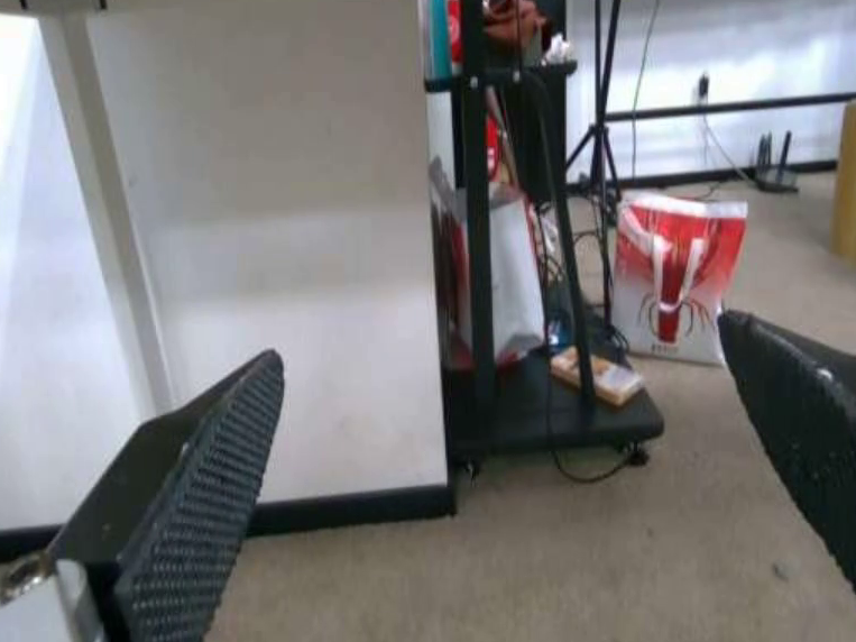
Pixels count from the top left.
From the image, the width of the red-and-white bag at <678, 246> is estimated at 0.26 m.
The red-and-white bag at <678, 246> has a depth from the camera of 1.30 m.
